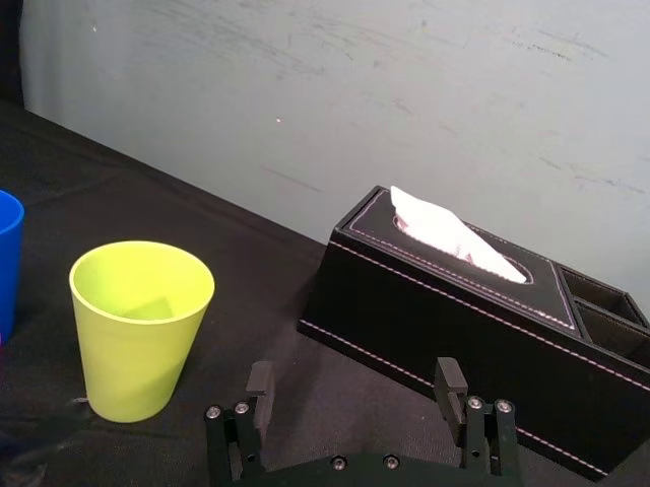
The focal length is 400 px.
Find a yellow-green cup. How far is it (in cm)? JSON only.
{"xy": [140, 293], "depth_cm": 22.4}
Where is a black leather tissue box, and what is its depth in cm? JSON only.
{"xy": [556, 344], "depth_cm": 24.7}
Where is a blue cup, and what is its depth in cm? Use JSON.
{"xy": [12, 212], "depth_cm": 21.2}
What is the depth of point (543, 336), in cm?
24.8
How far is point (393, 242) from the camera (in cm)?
27.8
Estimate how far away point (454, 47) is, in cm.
55.2
